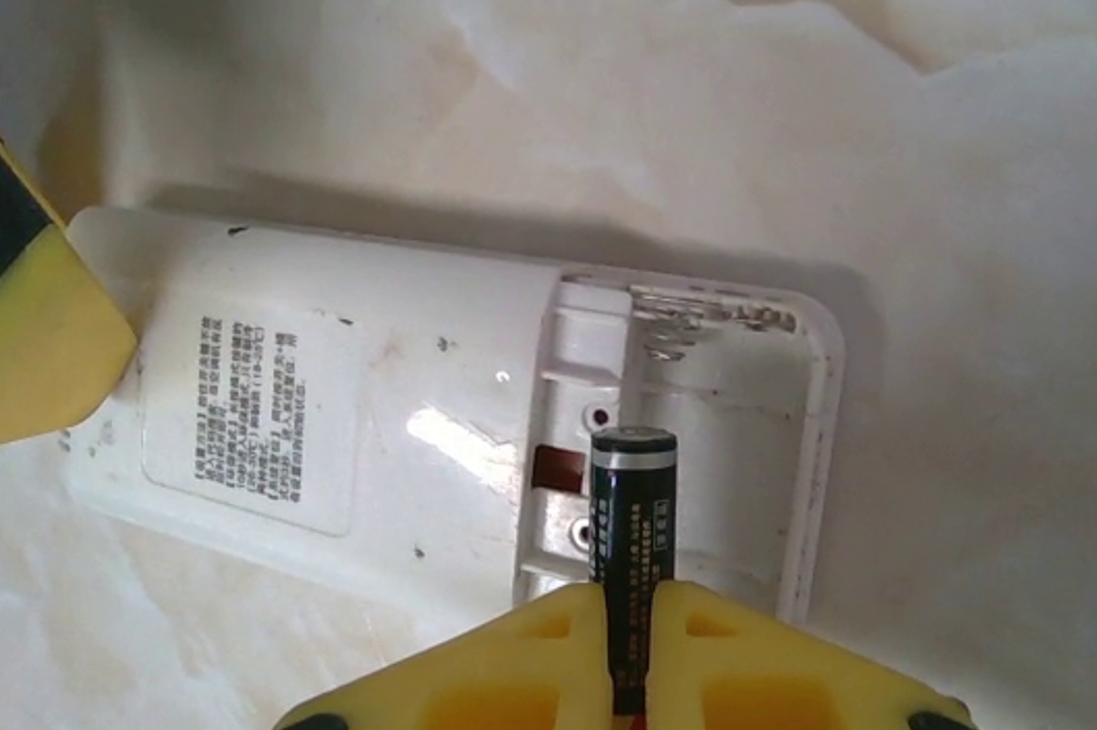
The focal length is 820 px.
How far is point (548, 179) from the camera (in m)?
0.121
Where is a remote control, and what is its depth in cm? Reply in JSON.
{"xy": [349, 413], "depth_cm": 11.4}
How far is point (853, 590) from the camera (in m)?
0.110
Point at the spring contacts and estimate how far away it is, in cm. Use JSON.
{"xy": [693, 312], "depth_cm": 10.7}
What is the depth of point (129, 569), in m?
0.156
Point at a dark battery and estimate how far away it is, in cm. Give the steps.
Position in the image: (633, 511)
Opposite edges: (633, 428), (633, 716)
Span in the image = 716 − 428 = 288 px
Actual span ≈ 3.2 cm
Distance = focal length × actual span ÷ span in the image = 820 × 3.2 ÷ 288 = 9.1 cm
